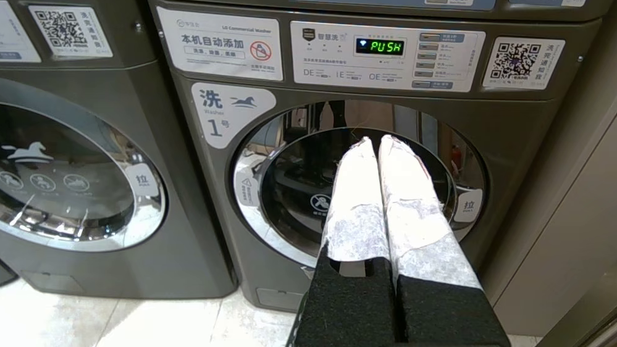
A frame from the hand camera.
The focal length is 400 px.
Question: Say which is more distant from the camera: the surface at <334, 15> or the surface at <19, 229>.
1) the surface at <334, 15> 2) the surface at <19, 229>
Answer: 2

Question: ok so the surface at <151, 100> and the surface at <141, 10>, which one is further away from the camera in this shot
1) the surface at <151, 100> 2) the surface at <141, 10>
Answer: 1

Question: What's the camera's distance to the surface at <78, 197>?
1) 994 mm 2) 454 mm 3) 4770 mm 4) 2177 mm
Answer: 1

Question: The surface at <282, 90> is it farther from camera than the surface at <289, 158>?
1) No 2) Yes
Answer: 1

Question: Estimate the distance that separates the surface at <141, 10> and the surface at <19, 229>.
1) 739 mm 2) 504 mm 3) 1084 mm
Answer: 1

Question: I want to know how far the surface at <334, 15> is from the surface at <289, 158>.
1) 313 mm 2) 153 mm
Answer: 1

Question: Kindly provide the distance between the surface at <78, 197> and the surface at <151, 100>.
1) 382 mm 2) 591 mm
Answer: 1

